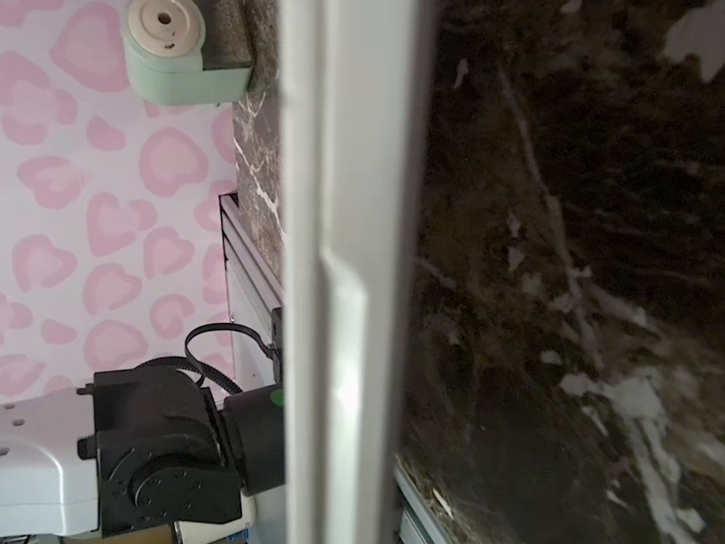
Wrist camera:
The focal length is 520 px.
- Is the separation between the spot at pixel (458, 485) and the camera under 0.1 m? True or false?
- false
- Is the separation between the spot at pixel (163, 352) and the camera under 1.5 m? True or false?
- true
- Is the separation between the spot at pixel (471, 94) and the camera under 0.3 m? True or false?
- true
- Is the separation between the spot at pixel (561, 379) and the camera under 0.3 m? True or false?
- true
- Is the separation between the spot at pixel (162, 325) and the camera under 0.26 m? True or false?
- false
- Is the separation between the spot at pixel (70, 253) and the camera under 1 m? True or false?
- true
